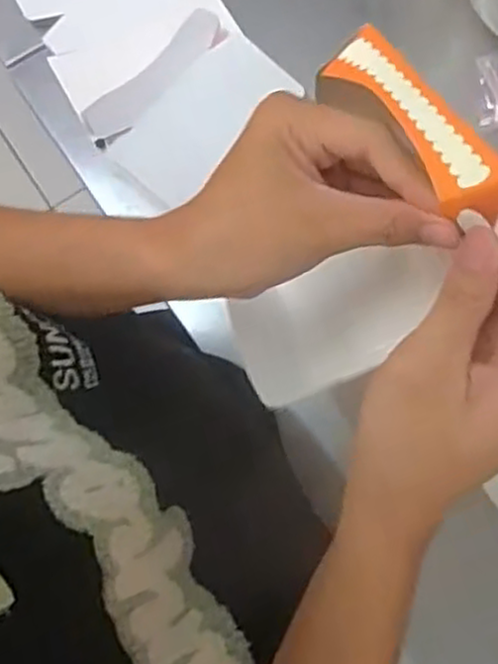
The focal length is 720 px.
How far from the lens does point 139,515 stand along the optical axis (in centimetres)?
34.1

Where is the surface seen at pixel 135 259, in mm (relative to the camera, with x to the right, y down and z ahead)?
(-51, -37, 347)

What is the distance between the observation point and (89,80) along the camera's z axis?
2.262ft

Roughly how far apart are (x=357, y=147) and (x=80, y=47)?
51.4 cm

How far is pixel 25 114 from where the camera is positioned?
166.3cm

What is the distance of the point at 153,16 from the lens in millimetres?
707

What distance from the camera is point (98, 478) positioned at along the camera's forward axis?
0.33 metres

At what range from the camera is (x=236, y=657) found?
360 millimetres

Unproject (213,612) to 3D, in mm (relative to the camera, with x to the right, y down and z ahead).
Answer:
(-12, 121, 364)

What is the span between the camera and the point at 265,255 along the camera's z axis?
32.2cm

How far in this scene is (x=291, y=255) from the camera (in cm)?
31.6

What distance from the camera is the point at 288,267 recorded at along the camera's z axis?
32.0 cm

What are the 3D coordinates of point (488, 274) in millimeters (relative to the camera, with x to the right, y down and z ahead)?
(95, -24, 275)

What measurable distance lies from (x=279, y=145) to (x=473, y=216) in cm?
8.9
